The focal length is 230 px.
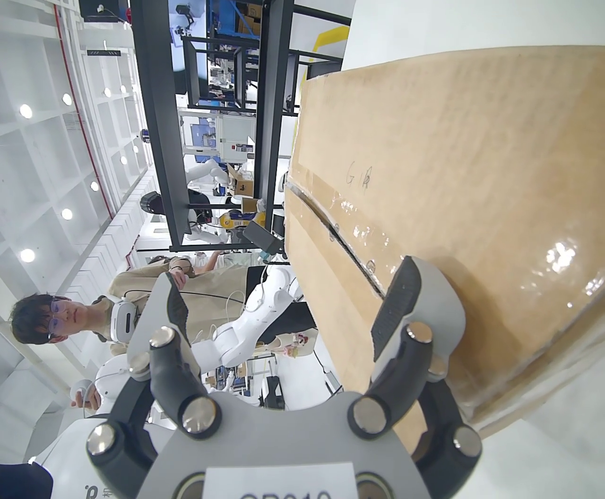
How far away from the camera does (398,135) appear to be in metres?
0.127

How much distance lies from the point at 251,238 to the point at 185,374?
0.345 meters

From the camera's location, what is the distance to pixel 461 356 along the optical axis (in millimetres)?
92

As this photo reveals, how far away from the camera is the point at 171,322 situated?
86 mm

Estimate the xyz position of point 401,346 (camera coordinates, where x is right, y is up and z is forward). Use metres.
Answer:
(0.033, -0.030, 0.071)

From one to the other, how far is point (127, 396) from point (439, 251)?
0.133 m

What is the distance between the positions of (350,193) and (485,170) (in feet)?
0.311

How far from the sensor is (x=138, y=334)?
8.3cm

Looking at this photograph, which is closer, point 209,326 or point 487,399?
point 487,399

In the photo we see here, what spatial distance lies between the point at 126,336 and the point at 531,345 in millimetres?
1148

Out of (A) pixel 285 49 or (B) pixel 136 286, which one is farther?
(B) pixel 136 286

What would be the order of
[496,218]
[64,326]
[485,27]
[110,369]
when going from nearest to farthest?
1. [496,218]
2. [485,27]
3. [110,369]
4. [64,326]

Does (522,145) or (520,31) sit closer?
(522,145)

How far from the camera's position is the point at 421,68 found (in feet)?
0.356

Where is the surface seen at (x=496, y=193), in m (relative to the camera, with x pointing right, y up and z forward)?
(0.075, 0.021, 0.081)

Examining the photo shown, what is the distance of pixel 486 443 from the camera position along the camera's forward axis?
234 mm

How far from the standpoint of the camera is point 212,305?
914 mm

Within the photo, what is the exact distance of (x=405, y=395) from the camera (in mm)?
62

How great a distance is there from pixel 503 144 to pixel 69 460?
65.4 centimetres

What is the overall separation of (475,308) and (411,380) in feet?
0.155

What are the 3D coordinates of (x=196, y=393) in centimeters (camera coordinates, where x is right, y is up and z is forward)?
(-2.8, -4.1, 6.5)

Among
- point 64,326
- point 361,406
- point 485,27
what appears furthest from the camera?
point 64,326

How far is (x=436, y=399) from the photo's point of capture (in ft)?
0.243
